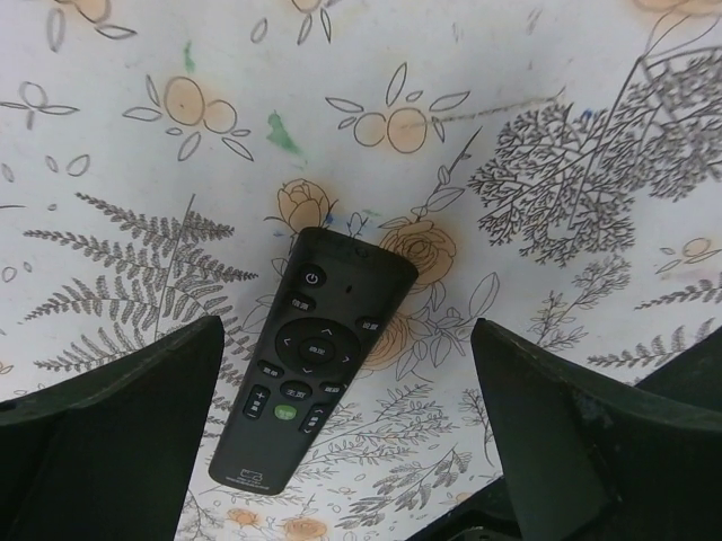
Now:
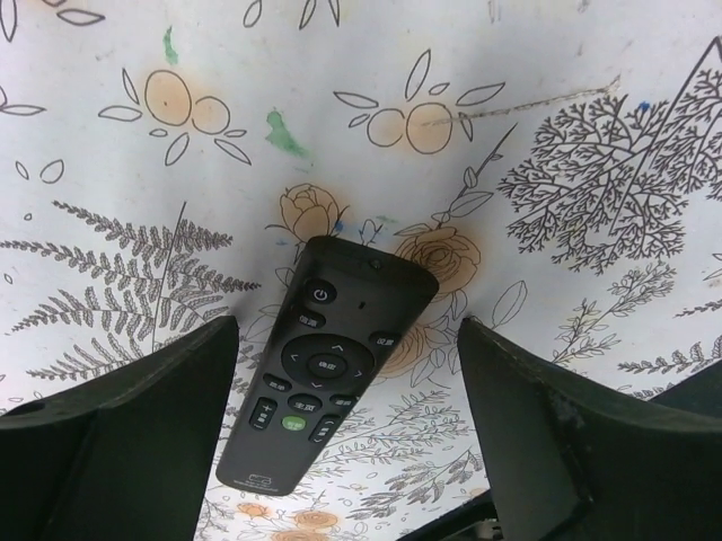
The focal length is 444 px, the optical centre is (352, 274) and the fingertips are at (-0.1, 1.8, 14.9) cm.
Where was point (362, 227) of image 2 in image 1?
[350, 219]
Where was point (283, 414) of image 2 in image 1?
[275, 402]
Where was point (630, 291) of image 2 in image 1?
[591, 283]
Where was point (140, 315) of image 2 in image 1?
[146, 304]
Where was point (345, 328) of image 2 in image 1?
[334, 312]
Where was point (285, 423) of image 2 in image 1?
[277, 412]
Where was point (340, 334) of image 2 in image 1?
[329, 318]
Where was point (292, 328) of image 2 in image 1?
[286, 312]
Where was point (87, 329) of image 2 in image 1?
[95, 318]
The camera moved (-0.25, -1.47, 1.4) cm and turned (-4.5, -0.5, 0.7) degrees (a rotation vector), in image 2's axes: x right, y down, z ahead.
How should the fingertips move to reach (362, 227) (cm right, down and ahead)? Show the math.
In image 1: (350, 219)
Lens distortion: small
Without the rotation = (350, 219) rotated by (4.5, 0.5, -0.7) degrees = (353, 183)
Disparity in y = 183 - 227 = -44 px
Pixels from centre = 183 - 274 = -91 px
Depth = (focal length * move down - pixels from centre * move ahead) / disparity = (444 * (-1.47) - (-91) * 1.4) / (-44) = (-652.68 - (-127.4)) / (-44) = -525.28 / (-44) = 11.9 cm
Right of the camera = (x - centre x) * depth / focal length = (362 - 352) * 11.9 / 444 = 0.3 cm
Down from the camera = (y - centre y) * depth / focal length = (227 - 274) * 11.9 / 444 = -1.3 cm
Offset = (right, down, depth) - fingertips = (0.3, -1.3, 11.9) - (-0.1, 1.8, 14.9) = (0.4, -3.1, -3.0) cm
Between the fingers? no
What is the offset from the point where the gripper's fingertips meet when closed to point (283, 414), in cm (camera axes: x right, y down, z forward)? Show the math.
In image 1: (275, 402)
Lens distortion: small
Without the rotation = (275, 402) rotated by (4.5, 0.5, -0.7) degrees = (282, 366)
Disparity in y = 366 - 414 = -48 px
Pixels from centre = 366 - 274 = 92 px
Depth = (focal length * move down - pixels from centre * move ahead) / disparity = (444 * (-1.47) - 92 * 1.4) / (-48) = (-652.68 - 128.8) / (-48) = -781.48 / (-48) = 16.3 cm
Right of the camera = (x - centre x) * depth / focal length = (283 - 352) * 16.3 / 444 = -2.5 cm
Down from the camera = (y - centre y) * depth / focal length = (414 - 274) * 16.3 / 444 = 5.1 cm
Offset = (right, down, depth) - fingertips = (-2.5, 5.1, 16.3) - (-0.1, 1.8, 14.9) = (-2.4, 3.3, 1.4) cm
Between the fingers? no
